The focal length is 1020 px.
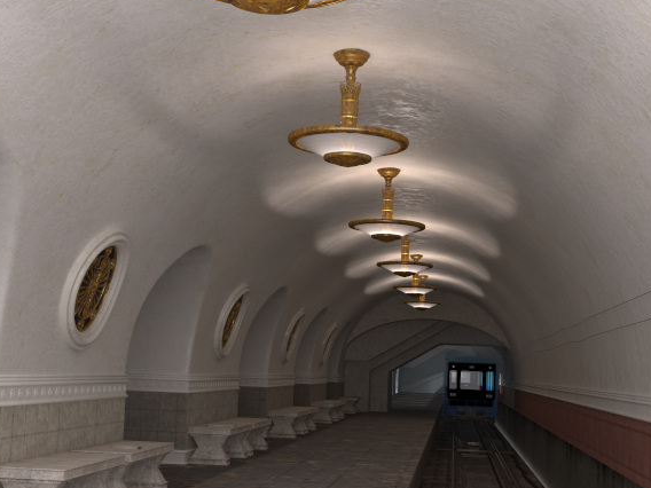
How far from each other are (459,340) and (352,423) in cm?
915

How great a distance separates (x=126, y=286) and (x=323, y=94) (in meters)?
3.02

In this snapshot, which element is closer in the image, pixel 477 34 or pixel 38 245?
pixel 477 34

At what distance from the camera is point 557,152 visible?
30.2 ft

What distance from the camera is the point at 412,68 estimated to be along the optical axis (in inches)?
346

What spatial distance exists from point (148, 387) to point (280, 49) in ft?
23.2

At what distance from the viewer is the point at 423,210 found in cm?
1646

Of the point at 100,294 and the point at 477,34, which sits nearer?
the point at 477,34

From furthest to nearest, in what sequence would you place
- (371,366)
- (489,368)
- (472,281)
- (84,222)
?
(489,368)
(371,366)
(472,281)
(84,222)

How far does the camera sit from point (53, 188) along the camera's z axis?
8.15 metres

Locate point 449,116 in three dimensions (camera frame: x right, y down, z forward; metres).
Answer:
(1.23, -1.26, 10.07)

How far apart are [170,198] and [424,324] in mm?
23227

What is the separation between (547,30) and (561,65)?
0.51 metres

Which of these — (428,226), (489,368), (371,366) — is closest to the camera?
(428,226)

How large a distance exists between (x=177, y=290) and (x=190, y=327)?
0.57 meters

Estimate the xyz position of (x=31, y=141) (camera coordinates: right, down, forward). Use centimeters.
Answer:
(-211, -73, 740)

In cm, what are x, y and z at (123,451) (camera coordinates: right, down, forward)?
(-195, 201, 977)

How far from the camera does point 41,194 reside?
803 centimetres

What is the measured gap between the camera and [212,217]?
39.7 feet

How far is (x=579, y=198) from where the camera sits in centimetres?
993

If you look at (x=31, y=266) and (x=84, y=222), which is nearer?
(x=31, y=266)

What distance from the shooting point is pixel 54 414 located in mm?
9353

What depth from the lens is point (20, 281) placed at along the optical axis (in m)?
8.32
